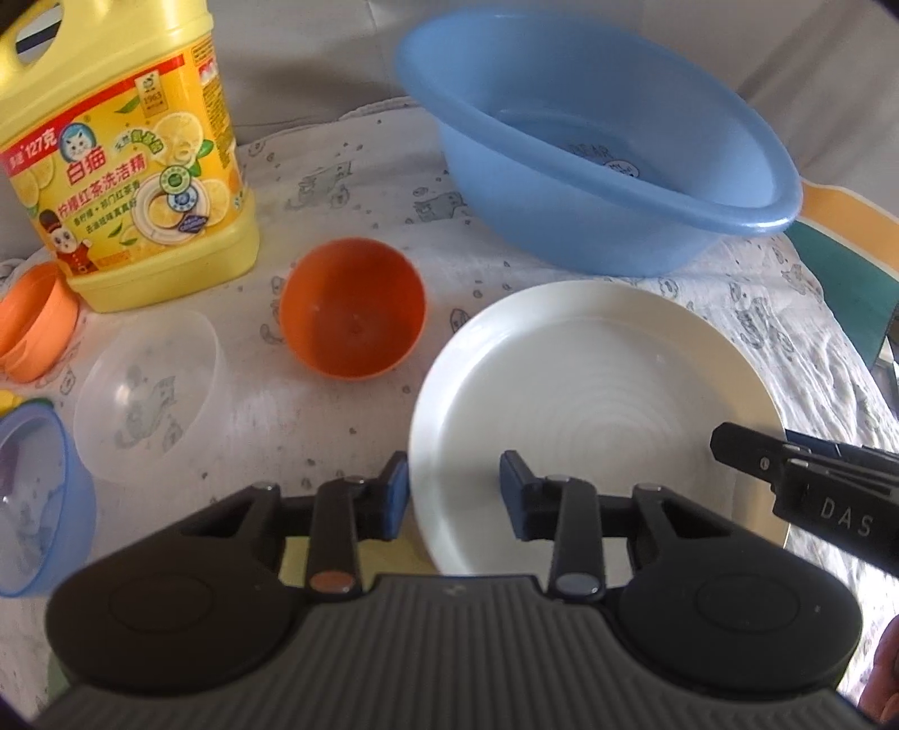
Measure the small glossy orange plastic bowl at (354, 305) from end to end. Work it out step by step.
True size ≈ 6.5 cm
Edges: (321, 373), (385, 244)
Size in the image = √((385 − 321)² + (373 − 244)²) = 144 px
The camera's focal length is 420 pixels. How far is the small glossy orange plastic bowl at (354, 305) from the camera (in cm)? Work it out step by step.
Distance from the camera = focal length × true size ÷ size in the image = 420 × 6.5 ÷ 144 = 19.0 cm
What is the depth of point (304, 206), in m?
0.266
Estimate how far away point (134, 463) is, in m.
0.165
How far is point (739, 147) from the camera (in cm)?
22.9
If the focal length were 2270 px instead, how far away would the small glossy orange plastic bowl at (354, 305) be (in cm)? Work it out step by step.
Distance from the camera = focal length × true size ÷ size in the image = 2270 × 6.5 ÷ 144 = 102.5 cm
